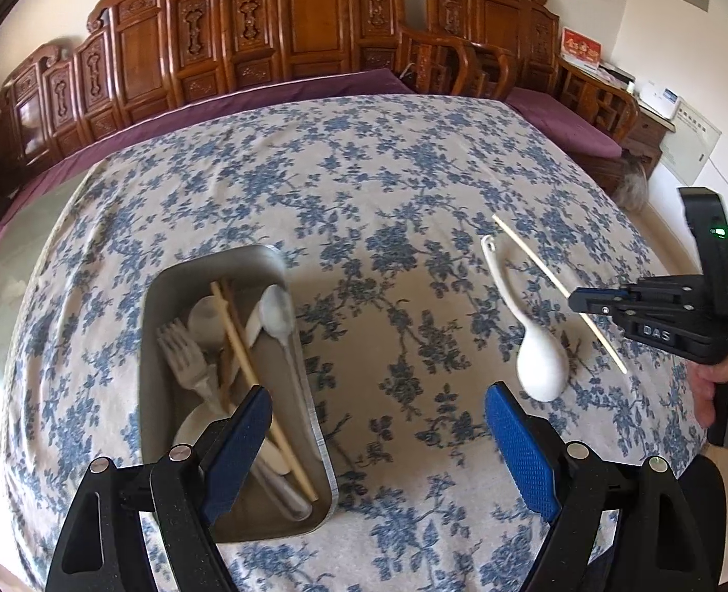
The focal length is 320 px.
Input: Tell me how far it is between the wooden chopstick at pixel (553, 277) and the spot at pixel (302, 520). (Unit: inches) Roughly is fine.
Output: 13 inches
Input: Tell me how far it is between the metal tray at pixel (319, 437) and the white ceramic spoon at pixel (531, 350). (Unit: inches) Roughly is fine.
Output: 7 inches
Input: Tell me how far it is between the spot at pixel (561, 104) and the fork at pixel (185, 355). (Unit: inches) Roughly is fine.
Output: 61 inches
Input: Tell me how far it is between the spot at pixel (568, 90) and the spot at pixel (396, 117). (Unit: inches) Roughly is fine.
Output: 48 inches
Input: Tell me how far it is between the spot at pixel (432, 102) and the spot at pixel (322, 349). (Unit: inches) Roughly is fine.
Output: 23 inches
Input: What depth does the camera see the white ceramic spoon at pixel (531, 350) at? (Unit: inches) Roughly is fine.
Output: 9 inches
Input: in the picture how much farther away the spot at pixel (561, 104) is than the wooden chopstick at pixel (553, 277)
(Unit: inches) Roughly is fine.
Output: 28 inches
